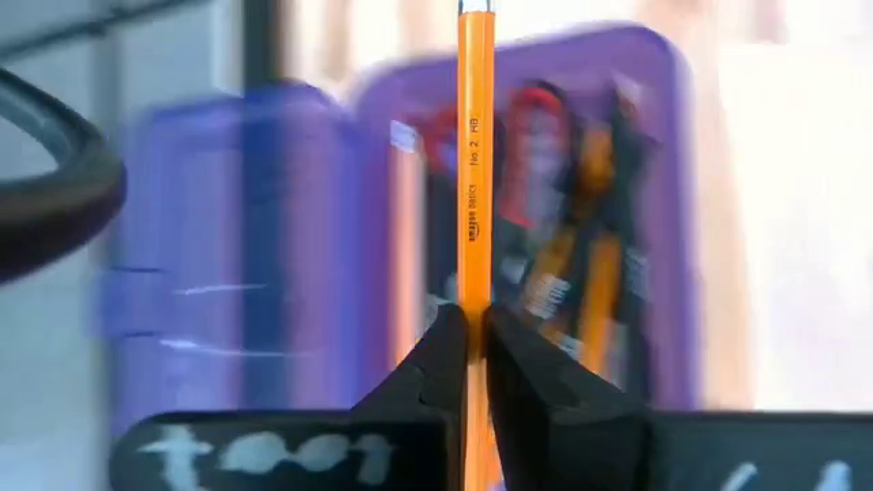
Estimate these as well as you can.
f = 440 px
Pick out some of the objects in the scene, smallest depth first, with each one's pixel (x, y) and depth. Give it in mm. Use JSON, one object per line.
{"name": "purple plastic box", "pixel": [184, 330], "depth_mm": 271}
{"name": "purple box lid", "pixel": [176, 293], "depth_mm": 273}

